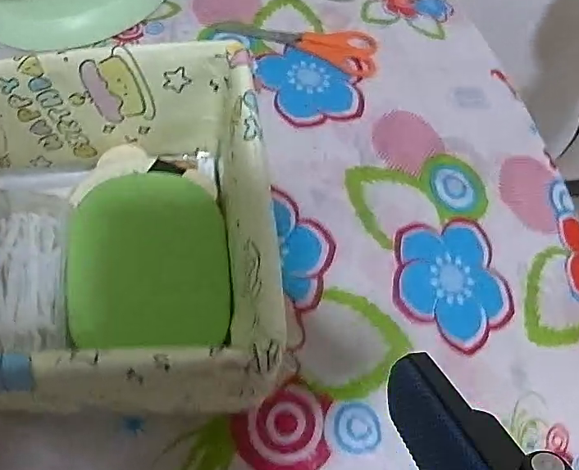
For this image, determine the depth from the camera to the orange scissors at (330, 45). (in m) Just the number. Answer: 0.374
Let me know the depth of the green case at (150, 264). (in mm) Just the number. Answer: 218
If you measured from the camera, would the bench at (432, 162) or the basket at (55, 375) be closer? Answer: basket
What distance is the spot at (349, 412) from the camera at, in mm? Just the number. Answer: 248
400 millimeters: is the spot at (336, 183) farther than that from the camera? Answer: No.
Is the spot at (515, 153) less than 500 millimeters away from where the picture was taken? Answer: Yes.
